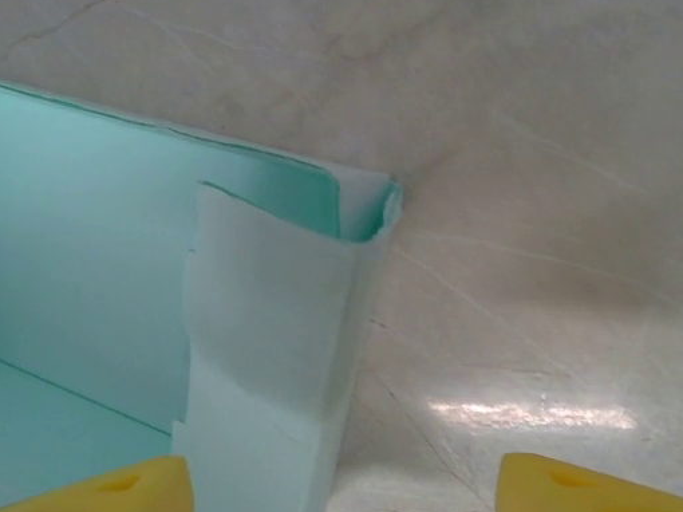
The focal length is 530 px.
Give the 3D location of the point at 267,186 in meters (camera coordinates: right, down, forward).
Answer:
(-0.019, -0.017, 0.133)

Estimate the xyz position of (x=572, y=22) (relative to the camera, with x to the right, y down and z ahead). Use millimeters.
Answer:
(45, -45, 104)

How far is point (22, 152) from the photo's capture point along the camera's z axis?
0.518 ft

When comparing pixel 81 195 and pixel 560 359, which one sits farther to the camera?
pixel 81 195

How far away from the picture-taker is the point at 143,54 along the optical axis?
0.446 ft

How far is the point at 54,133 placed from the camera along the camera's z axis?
0.498ft

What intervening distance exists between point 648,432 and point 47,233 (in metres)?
0.176

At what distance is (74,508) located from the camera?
69 millimetres

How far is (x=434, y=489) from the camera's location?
0.471 ft

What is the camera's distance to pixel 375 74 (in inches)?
4.67

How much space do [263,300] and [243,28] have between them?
66 millimetres

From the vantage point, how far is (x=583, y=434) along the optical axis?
12.5cm

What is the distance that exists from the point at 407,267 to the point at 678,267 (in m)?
0.057

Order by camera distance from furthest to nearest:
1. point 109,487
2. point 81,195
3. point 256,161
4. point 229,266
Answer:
point 81,195 → point 256,161 → point 229,266 → point 109,487

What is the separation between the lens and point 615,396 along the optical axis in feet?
0.396

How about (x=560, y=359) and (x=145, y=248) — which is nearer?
(x=560, y=359)

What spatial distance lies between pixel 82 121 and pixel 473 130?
10.7 centimetres

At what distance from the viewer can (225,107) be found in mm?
132

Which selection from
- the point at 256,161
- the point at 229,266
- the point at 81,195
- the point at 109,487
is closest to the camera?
the point at 109,487

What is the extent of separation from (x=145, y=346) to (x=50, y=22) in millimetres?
95

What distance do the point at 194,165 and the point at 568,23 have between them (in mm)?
92

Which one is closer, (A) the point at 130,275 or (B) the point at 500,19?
(B) the point at 500,19

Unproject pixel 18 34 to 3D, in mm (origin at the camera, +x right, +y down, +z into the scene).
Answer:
(-90, -61, 147)
